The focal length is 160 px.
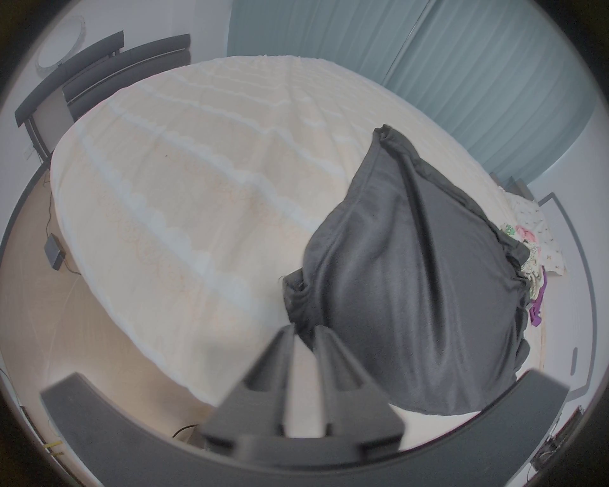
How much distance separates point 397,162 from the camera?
212 millimetres

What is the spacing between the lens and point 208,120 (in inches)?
6.11

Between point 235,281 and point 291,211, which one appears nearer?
point 235,281

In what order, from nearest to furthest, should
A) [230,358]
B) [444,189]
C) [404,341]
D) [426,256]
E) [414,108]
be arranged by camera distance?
[230,358] < [404,341] < [426,256] < [444,189] < [414,108]

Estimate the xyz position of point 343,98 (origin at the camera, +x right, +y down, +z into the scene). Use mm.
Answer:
(95, -350, 309)

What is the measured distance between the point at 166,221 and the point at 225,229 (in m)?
0.047

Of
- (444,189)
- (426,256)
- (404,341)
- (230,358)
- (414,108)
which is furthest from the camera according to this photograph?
(414,108)

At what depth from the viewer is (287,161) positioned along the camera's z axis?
0.501 ft

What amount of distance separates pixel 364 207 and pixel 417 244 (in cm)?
7.0

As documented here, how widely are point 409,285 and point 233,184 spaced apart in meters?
0.172

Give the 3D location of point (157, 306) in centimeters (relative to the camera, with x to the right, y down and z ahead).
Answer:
(-9.1, 3.9, 7.8)

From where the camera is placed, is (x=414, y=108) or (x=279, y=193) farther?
(x=414, y=108)

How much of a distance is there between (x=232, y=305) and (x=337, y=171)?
0.159m

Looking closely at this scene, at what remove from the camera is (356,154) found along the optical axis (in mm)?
191

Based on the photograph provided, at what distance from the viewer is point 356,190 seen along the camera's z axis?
0.153 meters

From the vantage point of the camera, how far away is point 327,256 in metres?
0.114

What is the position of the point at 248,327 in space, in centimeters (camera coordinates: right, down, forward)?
(-3.3, 4.9, 8.9)

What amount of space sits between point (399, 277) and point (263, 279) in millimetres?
107

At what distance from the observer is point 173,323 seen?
7.8cm

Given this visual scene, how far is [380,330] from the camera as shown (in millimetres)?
100

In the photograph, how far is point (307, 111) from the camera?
0.710 ft

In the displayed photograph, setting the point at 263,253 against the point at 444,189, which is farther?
the point at 444,189

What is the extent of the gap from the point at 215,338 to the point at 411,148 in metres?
0.340
